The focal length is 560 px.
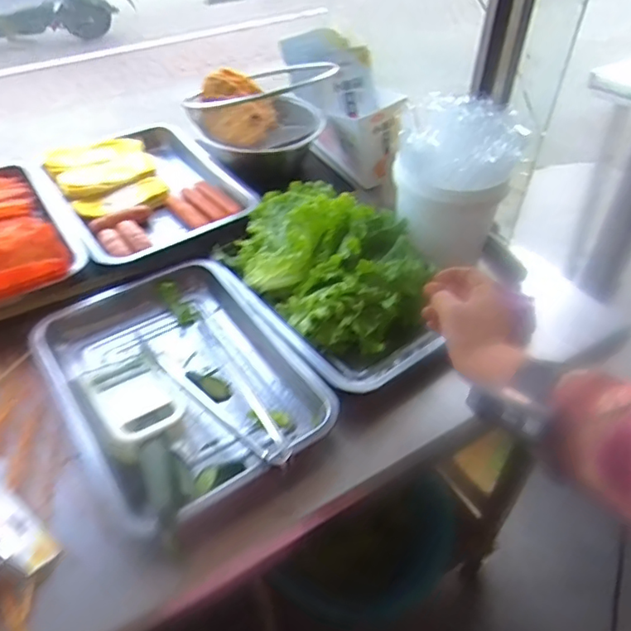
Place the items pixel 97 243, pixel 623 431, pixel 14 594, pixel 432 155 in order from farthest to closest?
pixel 97 243, pixel 432 155, pixel 14 594, pixel 623 431

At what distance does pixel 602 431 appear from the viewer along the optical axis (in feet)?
1.36

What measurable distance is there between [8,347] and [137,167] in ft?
1.18

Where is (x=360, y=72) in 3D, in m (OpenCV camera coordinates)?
(0.084, -0.453, 1.050)

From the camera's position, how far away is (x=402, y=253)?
818mm

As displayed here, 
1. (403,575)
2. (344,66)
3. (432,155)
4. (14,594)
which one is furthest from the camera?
(403,575)

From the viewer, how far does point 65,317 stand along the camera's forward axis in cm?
72.7

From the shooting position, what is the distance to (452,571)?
1.23 meters

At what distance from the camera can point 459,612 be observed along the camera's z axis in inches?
48.05

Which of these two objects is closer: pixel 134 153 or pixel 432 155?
pixel 432 155

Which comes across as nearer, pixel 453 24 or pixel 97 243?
pixel 97 243

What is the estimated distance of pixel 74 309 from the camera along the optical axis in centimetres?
73.5

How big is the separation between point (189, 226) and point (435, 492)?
0.79 metres

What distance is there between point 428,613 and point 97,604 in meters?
0.88

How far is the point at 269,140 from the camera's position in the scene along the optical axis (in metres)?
0.94

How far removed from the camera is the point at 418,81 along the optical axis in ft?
3.51

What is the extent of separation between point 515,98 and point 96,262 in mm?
635

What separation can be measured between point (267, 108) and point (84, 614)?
77.9 cm

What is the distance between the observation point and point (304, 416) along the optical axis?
2.206 feet

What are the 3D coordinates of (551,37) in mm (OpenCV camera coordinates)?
(307, -362, 734)

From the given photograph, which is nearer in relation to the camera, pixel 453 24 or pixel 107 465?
pixel 107 465

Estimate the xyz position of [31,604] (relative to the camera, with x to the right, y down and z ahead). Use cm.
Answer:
(-26.6, 27.0, 52.6)

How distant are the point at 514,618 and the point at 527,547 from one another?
0.16 metres
